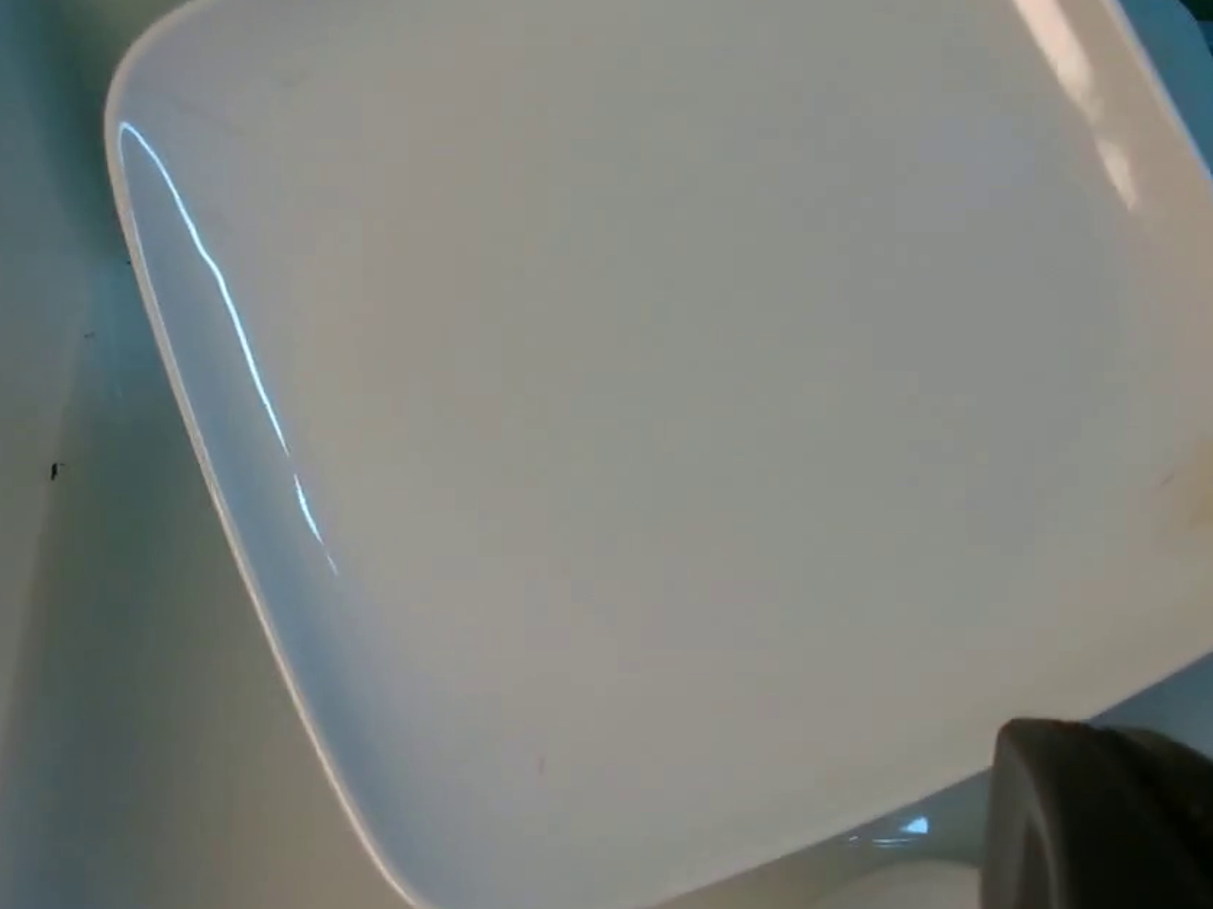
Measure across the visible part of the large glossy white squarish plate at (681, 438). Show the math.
Physical size: about 24.2 cm
Opposite edges: (228, 533), (1191, 139)
Apparent size = sqrt((1191 - 228)^2 + (533 - 139)^2) = 1040 px
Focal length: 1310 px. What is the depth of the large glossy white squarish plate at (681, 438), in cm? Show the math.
Distance from the camera = focal length * physical size / apparent size = 1310 * 24.2 / 1040 = 30.5 cm
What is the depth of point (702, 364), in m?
0.315
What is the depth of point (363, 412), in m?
0.312
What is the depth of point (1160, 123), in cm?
31.4
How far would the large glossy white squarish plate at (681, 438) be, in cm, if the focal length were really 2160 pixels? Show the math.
Distance from the camera = focal length * physical size / apparent size = 2160 * 24.2 / 1040 = 50.3 cm
